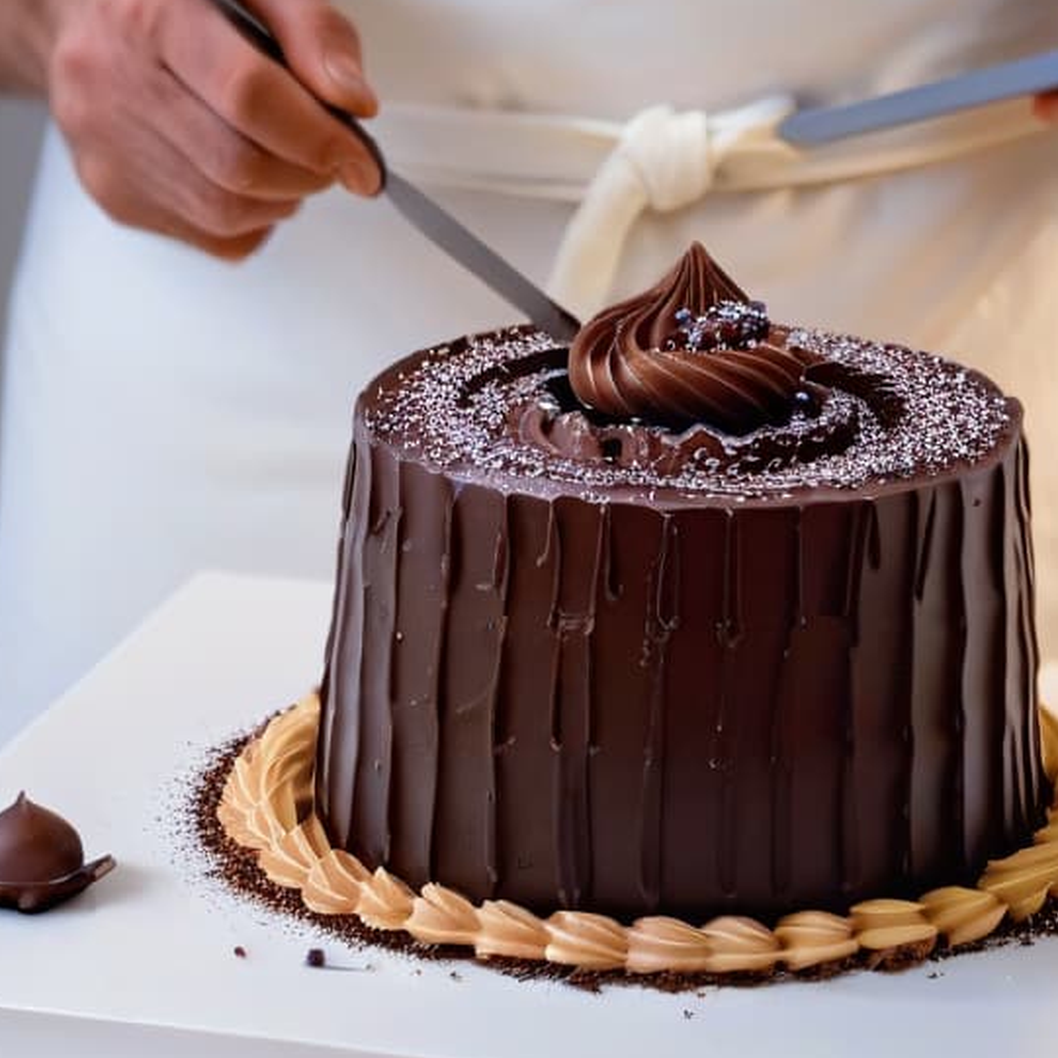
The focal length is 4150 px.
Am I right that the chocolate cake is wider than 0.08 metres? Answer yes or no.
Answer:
yes
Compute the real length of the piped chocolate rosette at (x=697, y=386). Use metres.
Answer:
0.100 metres
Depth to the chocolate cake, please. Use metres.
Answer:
1.090 metres
